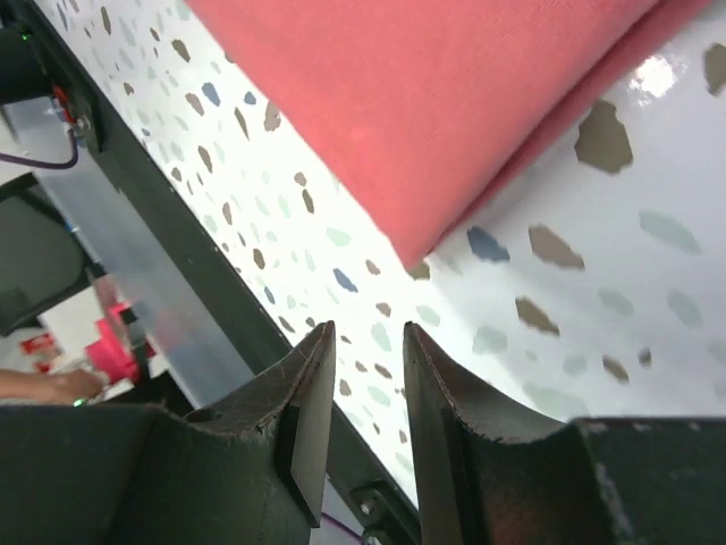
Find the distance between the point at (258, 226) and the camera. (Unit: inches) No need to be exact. Estimated at 12in.
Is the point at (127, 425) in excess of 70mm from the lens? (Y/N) N
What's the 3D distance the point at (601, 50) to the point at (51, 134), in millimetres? Roughly 711mm.
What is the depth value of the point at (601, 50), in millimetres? The camera is 93mm from the point at (601, 50).
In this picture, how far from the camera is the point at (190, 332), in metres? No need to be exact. I'd estimate 0.56m.
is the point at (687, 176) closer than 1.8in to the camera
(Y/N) N
